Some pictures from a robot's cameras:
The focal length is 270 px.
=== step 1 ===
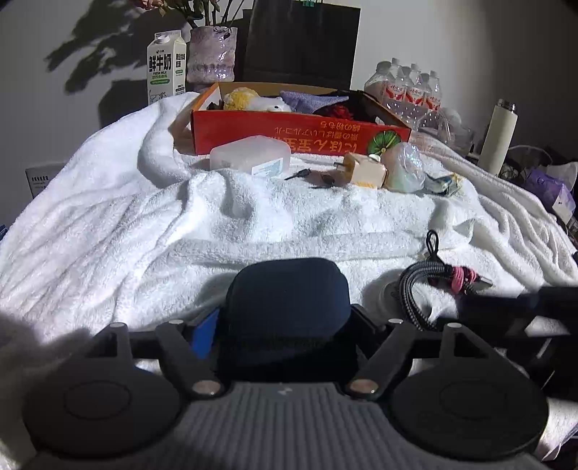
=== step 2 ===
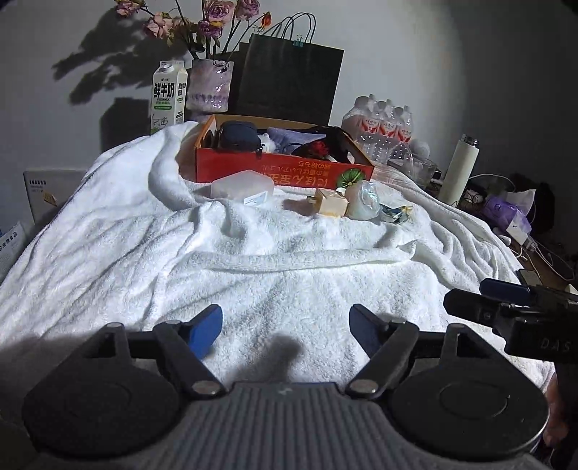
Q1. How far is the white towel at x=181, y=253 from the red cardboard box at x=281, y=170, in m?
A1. Around 0.246m

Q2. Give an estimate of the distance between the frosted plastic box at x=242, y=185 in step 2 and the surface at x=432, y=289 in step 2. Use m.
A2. Around 0.300m

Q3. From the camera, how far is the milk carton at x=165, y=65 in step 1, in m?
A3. Around 0.453m

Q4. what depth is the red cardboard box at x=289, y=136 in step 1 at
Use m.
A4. Around 0.353m

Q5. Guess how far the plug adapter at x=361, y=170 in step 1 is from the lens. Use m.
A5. Around 0.292m

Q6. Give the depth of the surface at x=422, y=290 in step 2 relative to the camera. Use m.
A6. Around 0.303m

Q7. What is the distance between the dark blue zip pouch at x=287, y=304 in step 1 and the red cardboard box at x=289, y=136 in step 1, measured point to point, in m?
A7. Around 0.285m

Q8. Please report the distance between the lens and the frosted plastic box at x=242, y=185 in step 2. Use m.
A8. Around 0.387m

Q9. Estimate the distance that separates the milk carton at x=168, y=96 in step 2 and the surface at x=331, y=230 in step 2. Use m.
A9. Around 0.520m

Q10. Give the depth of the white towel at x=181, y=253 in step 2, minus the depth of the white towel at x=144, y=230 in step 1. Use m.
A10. 0.087m

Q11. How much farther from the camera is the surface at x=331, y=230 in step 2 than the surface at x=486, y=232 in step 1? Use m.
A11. 0.136m

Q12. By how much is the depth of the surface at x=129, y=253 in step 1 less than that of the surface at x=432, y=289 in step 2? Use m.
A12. 0.134m

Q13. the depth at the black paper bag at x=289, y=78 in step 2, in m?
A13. Around 0.607m

